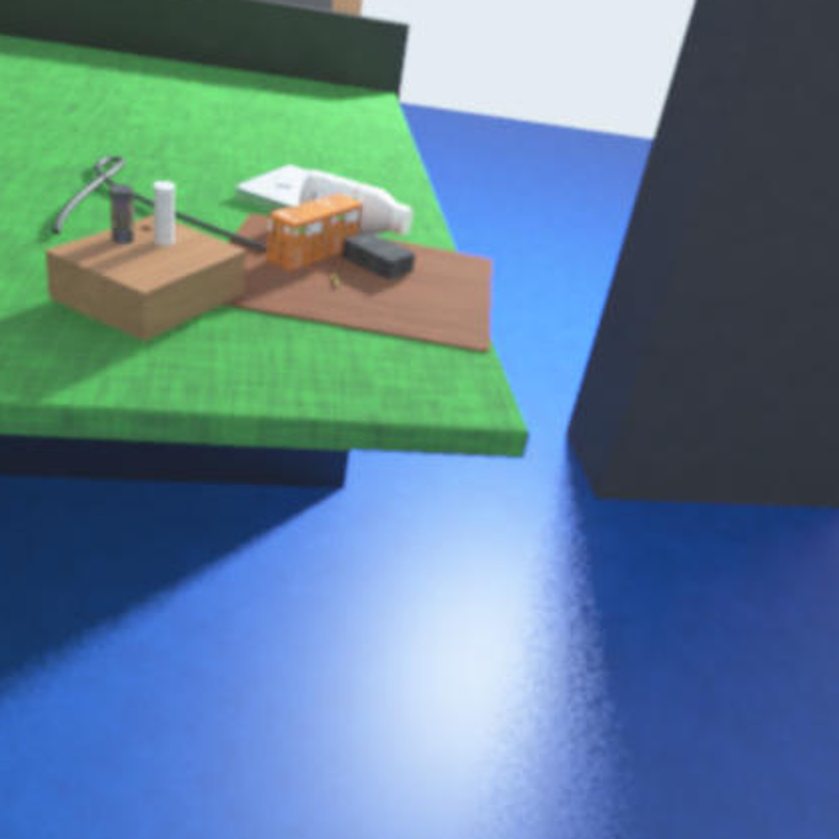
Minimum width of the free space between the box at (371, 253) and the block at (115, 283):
135 mm
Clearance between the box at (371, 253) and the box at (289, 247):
7 mm
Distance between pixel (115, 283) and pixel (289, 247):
192 mm
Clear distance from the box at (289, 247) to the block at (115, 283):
68 mm
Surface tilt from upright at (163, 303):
0 degrees
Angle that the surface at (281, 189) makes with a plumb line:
90 degrees
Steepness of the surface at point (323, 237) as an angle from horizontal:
90 degrees
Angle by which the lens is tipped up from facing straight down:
57 degrees
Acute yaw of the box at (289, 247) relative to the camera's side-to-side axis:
56 degrees
